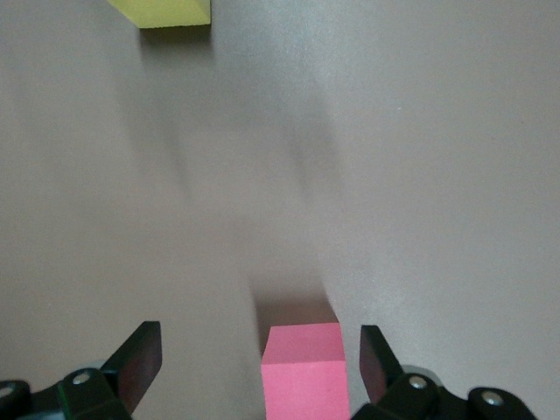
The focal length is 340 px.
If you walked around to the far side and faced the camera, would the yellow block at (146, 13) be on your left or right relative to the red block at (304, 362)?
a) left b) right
b
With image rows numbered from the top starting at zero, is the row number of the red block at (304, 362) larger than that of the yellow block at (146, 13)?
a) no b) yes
b
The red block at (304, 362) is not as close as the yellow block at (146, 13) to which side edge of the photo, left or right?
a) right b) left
b
